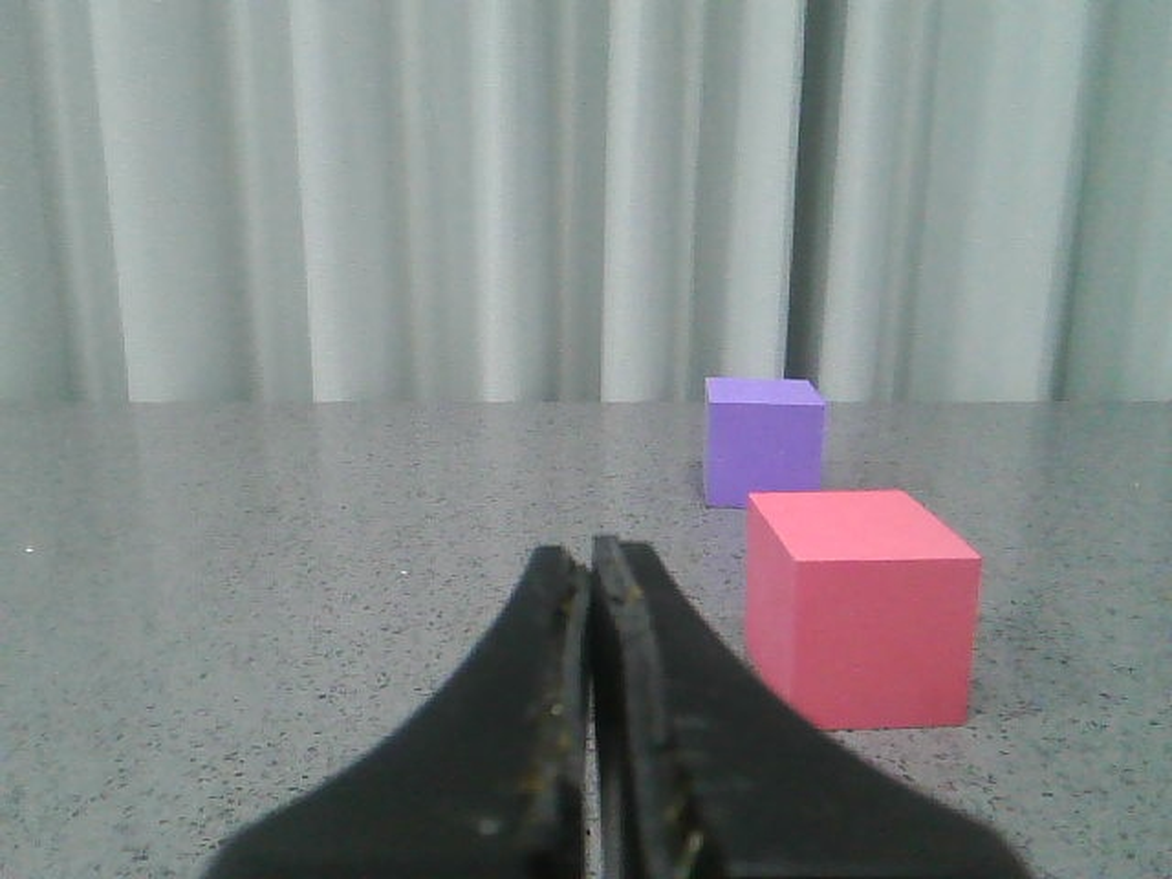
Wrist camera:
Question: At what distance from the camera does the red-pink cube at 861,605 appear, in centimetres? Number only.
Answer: 28.6

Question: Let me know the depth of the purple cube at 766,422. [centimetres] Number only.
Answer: 47.7

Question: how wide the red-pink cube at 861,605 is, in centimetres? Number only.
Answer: 8.2

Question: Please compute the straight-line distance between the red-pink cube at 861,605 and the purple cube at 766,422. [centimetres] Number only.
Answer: 19.9

